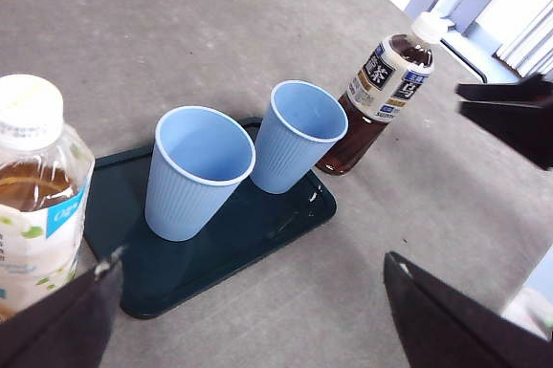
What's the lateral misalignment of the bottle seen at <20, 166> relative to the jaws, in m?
Left 0.11 m
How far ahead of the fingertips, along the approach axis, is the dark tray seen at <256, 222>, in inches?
Around 12 in
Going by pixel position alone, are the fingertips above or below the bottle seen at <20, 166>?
Below
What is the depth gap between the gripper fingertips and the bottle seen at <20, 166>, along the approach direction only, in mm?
Around 78 mm
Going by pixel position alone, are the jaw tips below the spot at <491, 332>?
No
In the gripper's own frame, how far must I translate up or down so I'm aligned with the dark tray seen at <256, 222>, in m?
Down 0.15 m
